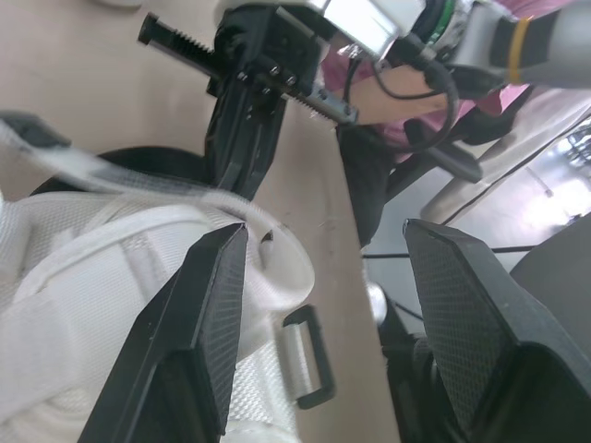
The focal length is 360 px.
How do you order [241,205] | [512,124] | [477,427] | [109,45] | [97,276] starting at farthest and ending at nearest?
[512,124]
[109,45]
[241,205]
[97,276]
[477,427]

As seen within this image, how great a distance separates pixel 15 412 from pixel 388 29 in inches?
6.92

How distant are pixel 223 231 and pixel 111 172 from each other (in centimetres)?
9.0

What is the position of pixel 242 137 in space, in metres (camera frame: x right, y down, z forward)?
(-0.027, -0.040, 0.181)

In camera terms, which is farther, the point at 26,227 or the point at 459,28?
the point at 459,28

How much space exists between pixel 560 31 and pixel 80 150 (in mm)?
329

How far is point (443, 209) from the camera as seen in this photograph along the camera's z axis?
3.768 ft

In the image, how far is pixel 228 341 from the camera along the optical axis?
7.5 cm

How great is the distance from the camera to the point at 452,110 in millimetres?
204

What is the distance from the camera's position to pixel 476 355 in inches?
2.60

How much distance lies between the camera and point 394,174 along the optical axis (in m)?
0.920

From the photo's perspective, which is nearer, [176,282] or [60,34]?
[176,282]

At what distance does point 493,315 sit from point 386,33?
0.122 meters

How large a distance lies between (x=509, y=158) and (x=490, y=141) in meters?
0.067

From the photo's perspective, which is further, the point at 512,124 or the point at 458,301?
the point at 512,124

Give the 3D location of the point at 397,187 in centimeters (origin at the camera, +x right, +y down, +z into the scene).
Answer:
(25.0, -7.6, 91.8)

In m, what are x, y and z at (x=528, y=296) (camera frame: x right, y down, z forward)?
(0.041, 0.014, 0.064)

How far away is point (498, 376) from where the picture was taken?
0.060 m

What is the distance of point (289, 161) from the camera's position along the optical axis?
29.4 centimetres

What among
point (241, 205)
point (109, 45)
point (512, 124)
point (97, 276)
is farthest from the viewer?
point (512, 124)

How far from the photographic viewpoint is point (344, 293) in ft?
0.843

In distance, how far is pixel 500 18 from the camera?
0.280 m

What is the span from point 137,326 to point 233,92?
143 mm
